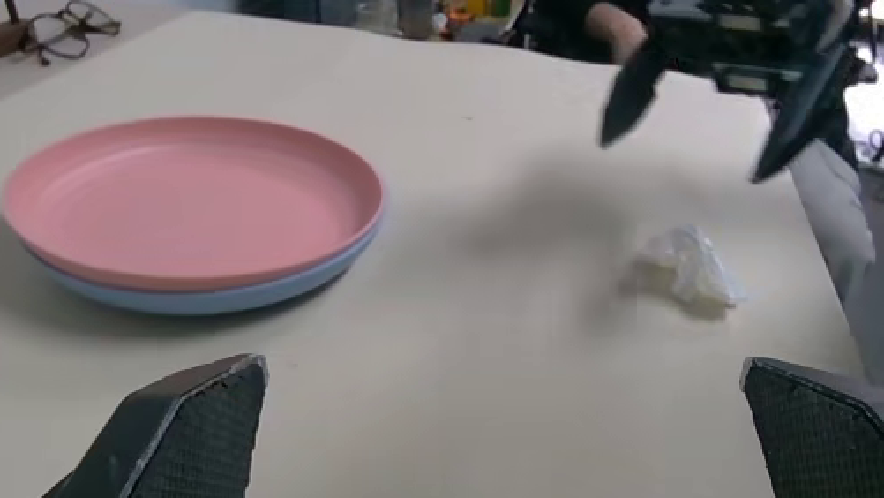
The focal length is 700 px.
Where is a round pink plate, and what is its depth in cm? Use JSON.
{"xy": [182, 202], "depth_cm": 39.1}
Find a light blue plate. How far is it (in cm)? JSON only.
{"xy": [253, 297], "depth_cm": 30.5}
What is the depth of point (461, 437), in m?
0.27
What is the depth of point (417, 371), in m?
0.30
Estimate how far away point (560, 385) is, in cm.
30.0
